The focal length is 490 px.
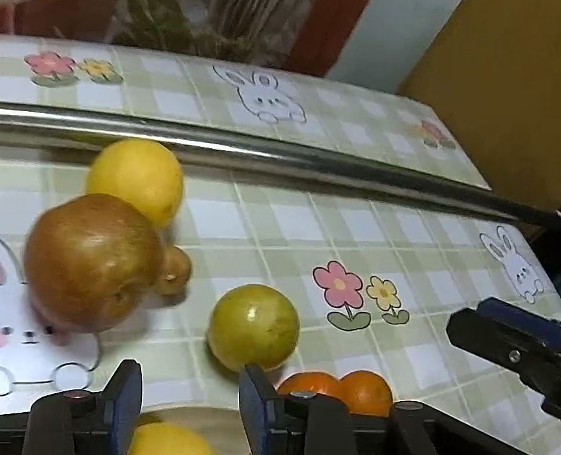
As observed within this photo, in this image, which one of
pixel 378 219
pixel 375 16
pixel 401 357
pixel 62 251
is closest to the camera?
pixel 62 251

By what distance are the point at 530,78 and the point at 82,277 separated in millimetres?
620

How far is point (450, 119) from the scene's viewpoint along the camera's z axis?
65.8cm

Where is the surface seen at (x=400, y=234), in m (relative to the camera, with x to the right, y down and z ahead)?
(0.101, 0.005, 0.400)

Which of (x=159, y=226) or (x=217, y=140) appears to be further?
(x=217, y=140)

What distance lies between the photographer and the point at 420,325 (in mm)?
340

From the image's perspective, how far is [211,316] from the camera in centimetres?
24.0

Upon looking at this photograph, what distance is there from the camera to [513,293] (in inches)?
17.31

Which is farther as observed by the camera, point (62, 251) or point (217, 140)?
point (217, 140)

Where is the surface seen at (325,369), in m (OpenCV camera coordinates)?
(0.028, 0.081, 0.273)

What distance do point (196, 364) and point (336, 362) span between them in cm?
8.9

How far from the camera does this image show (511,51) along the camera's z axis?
0.576 meters

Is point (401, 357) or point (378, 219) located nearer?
point (401, 357)

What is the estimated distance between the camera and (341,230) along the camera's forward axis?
0.363 meters

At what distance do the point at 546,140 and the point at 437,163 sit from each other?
218mm

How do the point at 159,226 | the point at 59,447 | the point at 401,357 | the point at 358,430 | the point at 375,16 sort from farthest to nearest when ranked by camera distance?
the point at 375,16 > the point at 401,357 > the point at 159,226 > the point at 358,430 > the point at 59,447

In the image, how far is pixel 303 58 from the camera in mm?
743

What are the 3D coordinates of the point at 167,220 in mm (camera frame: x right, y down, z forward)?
(-59, -4, 252)

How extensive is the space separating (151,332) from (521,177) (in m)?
0.593

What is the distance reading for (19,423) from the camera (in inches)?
3.18

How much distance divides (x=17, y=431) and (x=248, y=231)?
0.241 m

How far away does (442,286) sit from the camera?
38.4 centimetres

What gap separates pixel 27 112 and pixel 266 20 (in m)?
0.479
